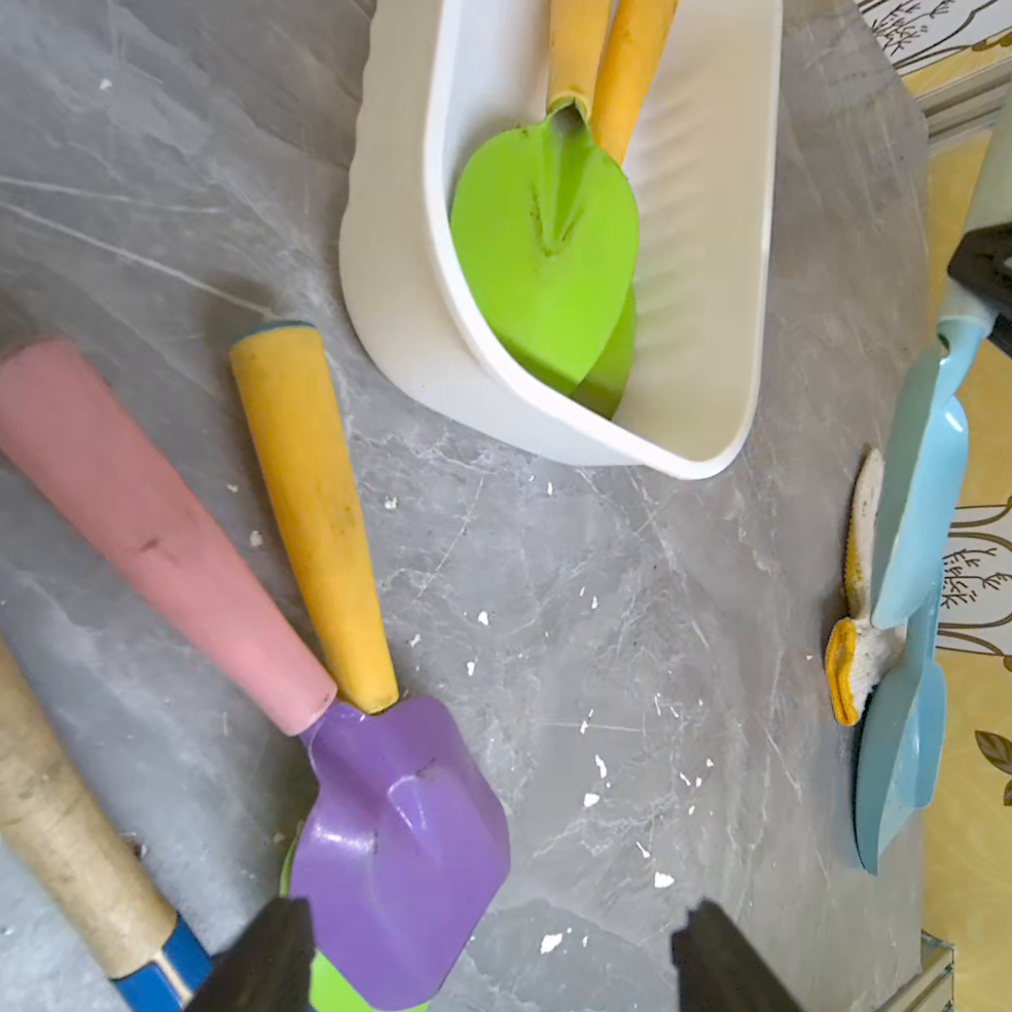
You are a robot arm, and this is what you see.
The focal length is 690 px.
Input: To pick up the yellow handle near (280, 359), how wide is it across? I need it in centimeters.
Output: 2.2cm
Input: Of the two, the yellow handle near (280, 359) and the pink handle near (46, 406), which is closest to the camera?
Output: The pink handle
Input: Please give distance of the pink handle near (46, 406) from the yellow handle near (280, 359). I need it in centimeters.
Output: 5.6cm
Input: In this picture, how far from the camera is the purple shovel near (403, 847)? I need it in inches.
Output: 7.6in
